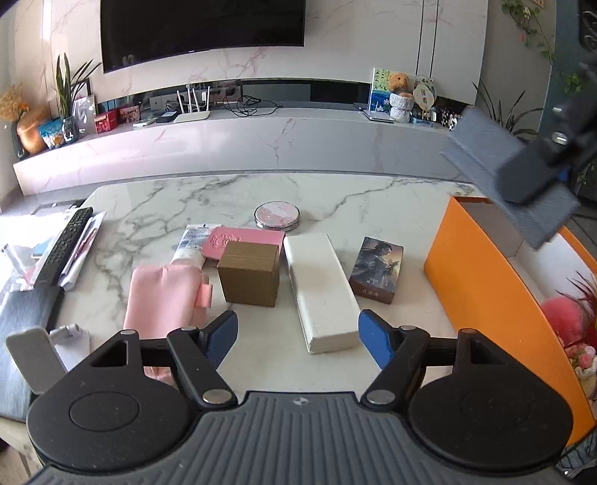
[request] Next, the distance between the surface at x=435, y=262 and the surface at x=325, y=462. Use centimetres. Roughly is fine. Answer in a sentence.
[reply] From the surface at x=435, y=262 to the surface at x=325, y=462 it is 32 cm.
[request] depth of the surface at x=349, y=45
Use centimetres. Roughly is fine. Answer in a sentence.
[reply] Relative to the camera, the surface at x=349, y=45 sits at a depth of 119 cm.
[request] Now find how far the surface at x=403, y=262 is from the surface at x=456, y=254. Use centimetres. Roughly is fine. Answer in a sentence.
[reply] A string stretched from the surface at x=456, y=254 to the surface at x=403, y=262 would measure 10 cm.
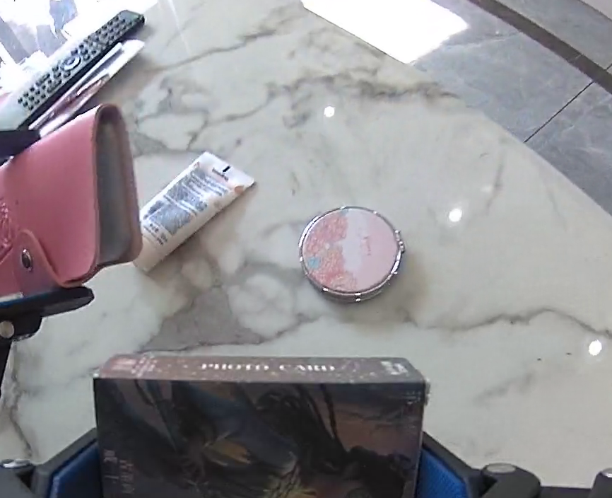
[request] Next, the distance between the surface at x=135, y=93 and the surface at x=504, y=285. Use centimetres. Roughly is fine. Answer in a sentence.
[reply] From the surface at x=135, y=93 to the surface at x=504, y=285 it is 34 cm.
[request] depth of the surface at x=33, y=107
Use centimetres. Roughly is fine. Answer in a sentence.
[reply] Relative to the camera, the surface at x=33, y=107 sits at a depth of 44 cm.
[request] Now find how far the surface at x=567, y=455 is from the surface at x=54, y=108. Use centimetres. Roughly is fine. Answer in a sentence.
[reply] A string stretched from the surface at x=54, y=108 to the surface at x=567, y=455 would measure 50 cm.
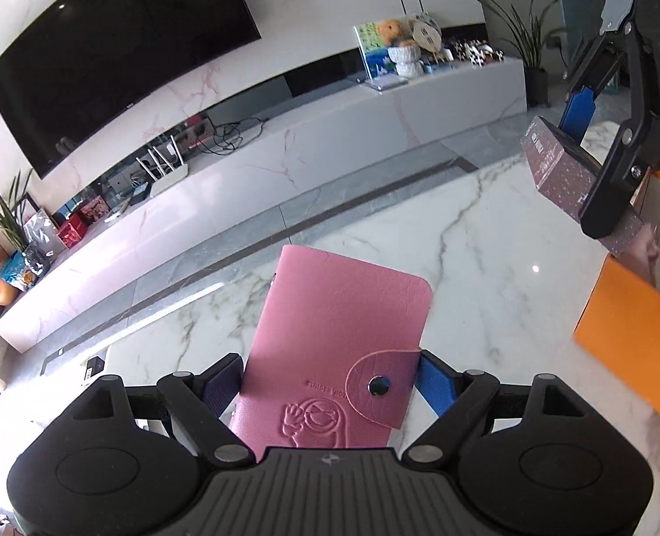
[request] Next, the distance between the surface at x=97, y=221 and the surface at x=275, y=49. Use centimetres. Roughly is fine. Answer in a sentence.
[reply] From the surface at x=97, y=221 to the surface at x=275, y=49 it is 115 cm.
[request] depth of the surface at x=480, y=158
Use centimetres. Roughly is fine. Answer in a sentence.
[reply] Relative to the camera, the surface at x=480, y=158 sits at a depth of 120 cm.
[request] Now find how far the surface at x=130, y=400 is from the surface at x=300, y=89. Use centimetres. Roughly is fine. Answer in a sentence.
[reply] A string stretched from the surface at x=300, y=89 to the surface at x=130, y=400 would measure 155 cm.
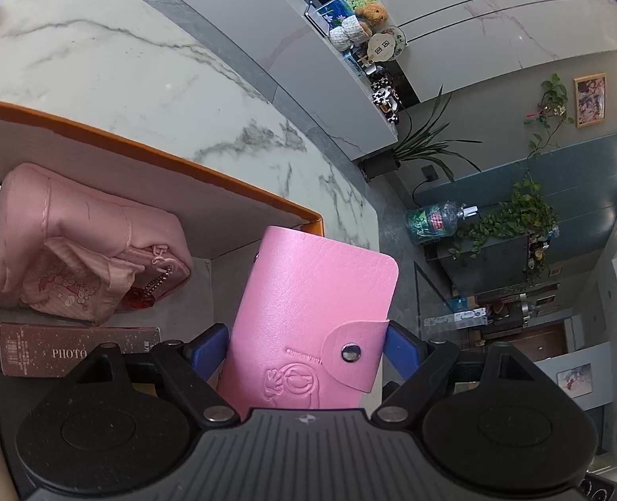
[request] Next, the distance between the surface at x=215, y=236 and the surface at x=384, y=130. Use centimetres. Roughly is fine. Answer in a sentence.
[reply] From the surface at x=215, y=236 to the surface at x=384, y=130 it is 139 cm.
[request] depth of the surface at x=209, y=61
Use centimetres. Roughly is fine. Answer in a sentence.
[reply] Relative to the camera, the surface at x=209, y=61 sits at a depth of 29 cm.
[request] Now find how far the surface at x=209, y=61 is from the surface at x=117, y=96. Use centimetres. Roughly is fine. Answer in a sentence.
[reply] A string stretched from the surface at x=117, y=96 to the surface at x=209, y=61 would measure 14 cm.
